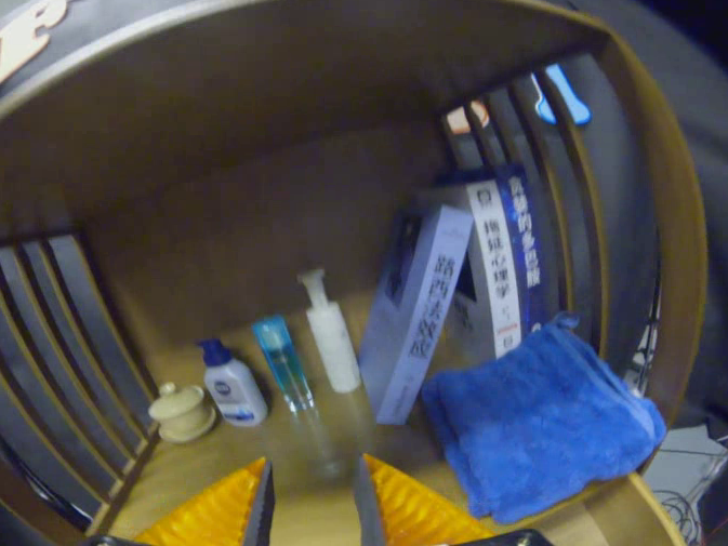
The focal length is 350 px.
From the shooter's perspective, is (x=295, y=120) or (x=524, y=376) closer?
(x=524, y=376)

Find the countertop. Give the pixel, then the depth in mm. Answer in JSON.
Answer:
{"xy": [307, 545], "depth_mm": 196}

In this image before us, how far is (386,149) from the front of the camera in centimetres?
45.6

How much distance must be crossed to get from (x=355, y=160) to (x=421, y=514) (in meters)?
0.451

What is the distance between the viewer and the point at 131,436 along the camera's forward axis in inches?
13.27

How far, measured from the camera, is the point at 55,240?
1.084 ft

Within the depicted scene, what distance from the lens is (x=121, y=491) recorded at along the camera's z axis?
0.831 feet

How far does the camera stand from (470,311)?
395 millimetres

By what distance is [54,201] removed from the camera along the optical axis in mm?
244

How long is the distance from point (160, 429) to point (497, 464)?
424 millimetres

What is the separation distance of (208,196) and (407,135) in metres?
0.282

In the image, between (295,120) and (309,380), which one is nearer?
(295,120)

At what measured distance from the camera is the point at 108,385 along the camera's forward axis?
33.5 centimetres

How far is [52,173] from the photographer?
0.187 meters

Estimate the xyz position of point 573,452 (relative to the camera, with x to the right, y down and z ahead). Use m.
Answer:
(0.152, 0.130, 0.182)

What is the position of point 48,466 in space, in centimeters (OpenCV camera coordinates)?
(-58.9, 39.3, 35.9)

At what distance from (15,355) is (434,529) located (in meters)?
0.393

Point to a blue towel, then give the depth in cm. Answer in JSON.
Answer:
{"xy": [540, 423], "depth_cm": 22.1}

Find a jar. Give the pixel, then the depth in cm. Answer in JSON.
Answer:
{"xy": [183, 412], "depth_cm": 35.9}
